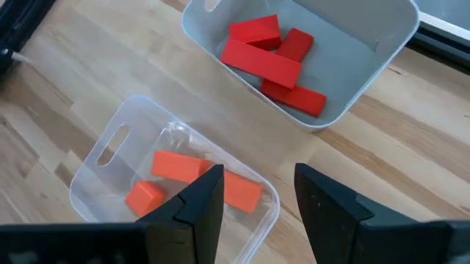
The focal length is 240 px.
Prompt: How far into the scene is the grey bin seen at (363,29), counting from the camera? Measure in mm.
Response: 269

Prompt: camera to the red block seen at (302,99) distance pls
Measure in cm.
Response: 27.5

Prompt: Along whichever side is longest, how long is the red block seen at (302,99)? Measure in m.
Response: 0.075

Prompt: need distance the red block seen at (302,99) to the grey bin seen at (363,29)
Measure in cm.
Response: 10.4

